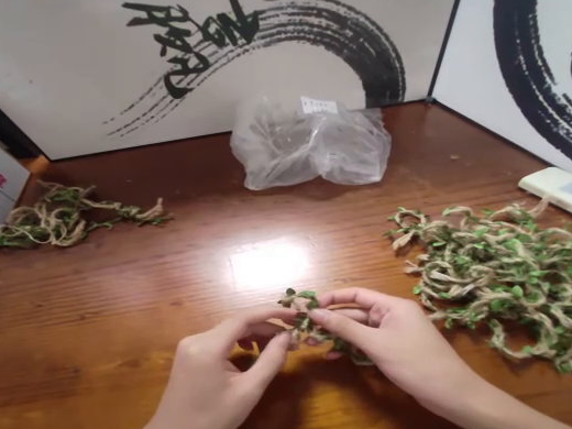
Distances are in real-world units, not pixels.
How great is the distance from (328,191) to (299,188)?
40mm

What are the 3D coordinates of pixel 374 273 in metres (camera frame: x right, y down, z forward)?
(0.092, 0.083, 0.360)

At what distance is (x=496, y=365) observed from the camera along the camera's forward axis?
28.1 centimetres

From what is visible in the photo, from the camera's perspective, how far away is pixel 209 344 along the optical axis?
0.223 metres

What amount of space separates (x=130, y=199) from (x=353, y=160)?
1.057 feet

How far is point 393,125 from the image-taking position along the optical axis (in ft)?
1.988

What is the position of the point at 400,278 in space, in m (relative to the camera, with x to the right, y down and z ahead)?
(0.117, 0.088, 0.352)

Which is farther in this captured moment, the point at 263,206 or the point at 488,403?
the point at 263,206

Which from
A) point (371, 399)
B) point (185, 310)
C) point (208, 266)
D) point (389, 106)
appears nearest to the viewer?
point (371, 399)

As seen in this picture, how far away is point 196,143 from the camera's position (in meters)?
0.599

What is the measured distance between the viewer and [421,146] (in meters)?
0.537

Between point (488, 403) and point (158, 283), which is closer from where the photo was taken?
point (488, 403)

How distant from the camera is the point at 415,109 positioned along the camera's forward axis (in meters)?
0.634

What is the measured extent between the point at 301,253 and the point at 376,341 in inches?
6.79

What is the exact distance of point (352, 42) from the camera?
21.27 inches

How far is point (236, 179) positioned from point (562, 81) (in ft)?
1.386

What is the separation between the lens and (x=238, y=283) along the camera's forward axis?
1.192ft

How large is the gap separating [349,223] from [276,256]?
10.4 cm

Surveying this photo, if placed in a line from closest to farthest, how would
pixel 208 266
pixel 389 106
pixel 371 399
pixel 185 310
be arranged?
pixel 371 399 → pixel 185 310 → pixel 208 266 → pixel 389 106

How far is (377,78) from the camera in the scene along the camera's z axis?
0.600 metres

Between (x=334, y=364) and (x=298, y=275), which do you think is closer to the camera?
(x=334, y=364)

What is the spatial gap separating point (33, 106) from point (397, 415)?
0.687 metres

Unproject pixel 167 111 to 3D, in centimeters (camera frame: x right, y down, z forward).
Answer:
(-19.3, -22.3, 57.2)
